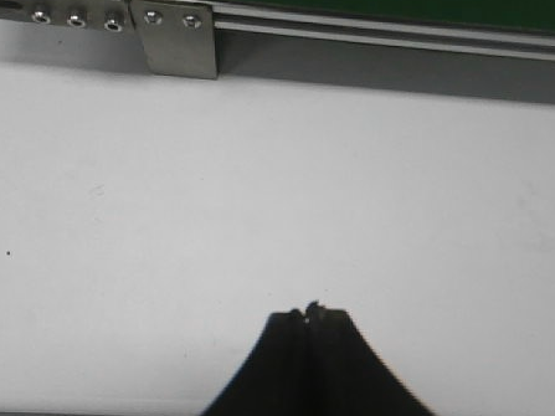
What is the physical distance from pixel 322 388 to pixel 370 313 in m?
0.207

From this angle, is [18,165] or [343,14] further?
[18,165]

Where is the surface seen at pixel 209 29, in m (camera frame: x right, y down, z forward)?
(-0.029, -0.077, 0.267)

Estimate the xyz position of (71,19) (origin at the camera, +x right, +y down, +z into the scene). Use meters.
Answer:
(-0.085, -0.078, 0.257)

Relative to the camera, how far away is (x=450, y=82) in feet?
1.076

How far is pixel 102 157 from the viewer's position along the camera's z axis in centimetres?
30.7

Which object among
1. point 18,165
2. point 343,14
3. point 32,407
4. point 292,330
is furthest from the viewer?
point 18,165

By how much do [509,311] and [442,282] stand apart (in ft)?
0.120

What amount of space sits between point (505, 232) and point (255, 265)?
131 millimetres

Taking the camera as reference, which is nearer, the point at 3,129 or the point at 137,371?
the point at 137,371

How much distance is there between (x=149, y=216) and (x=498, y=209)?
0.178m

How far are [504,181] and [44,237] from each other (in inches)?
9.19

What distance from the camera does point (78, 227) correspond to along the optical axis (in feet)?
0.980

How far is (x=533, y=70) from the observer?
0.333 metres

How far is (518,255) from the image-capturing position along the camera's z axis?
30.9 cm

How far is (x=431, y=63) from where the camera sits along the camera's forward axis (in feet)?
1.081

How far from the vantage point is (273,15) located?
25.6 cm

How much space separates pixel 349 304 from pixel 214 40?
0.463 feet

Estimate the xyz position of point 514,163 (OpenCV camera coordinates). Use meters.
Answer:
(0.126, -0.024, 0.320)

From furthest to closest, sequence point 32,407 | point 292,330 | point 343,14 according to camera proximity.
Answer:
point 32,407 → point 343,14 → point 292,330

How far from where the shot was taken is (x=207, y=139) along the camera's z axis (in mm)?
313

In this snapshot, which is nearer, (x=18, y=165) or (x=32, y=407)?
(x=32, y=407)

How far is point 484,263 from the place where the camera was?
1.007 ft
